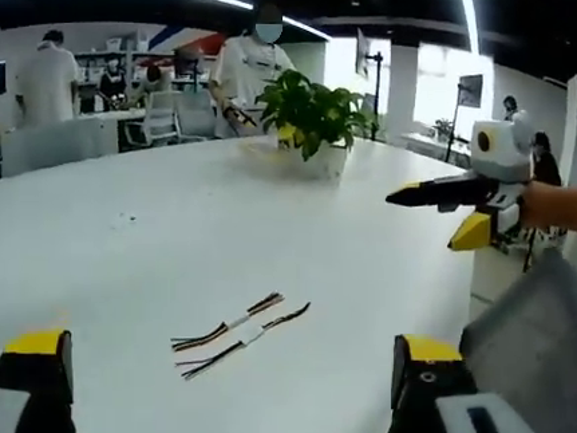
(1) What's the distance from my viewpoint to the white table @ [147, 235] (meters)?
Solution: 0.455 m
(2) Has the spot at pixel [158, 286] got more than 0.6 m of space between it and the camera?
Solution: no
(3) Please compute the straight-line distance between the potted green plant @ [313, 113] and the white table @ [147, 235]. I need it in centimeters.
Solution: 56.6 cm
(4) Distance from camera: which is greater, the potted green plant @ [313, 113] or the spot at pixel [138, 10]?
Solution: the spot at pixel [138, 10]
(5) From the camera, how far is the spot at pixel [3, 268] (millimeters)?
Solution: 273 mm
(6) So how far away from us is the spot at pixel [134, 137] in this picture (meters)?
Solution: 2.731 m
